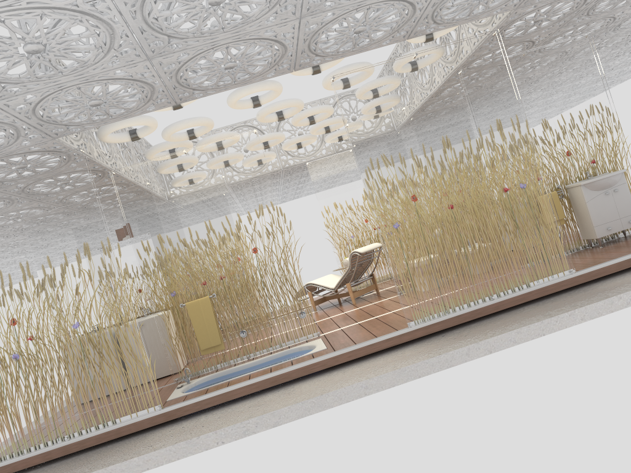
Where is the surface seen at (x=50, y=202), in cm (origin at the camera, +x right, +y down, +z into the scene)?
(-249, -32, 515)

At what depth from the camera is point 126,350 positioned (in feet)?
16.9

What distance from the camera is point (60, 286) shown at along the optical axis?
16.8 feet

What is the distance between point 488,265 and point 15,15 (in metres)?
4.44

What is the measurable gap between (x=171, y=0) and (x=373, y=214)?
9.07 ft

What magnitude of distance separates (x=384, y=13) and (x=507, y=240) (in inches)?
104

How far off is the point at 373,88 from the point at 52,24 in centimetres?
319

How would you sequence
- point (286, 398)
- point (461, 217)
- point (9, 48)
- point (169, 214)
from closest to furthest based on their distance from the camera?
point (9, 48), point (286, 398), point (461, 217), point (169, 214)

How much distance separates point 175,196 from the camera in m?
6.48

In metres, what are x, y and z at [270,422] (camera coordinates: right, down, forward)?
(-0.38, 1.55, 4.56)

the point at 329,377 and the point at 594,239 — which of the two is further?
the point at 594,239

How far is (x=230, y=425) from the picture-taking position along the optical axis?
4554mm

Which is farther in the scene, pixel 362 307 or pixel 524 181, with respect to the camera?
pixel 362 307

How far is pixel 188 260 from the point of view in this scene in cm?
646

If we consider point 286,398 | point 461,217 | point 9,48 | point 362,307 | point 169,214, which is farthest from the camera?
point 362,307

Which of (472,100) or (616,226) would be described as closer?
(472,100)

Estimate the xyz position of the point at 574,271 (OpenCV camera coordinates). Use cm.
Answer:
(262, 35, 552)

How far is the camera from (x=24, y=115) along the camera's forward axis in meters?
4.51

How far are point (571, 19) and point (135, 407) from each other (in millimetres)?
6718

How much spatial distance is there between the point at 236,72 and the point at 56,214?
2.15 m

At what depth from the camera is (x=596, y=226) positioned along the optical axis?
655 centimetres

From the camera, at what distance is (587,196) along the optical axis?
21.5ft

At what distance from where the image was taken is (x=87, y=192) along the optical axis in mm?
5182
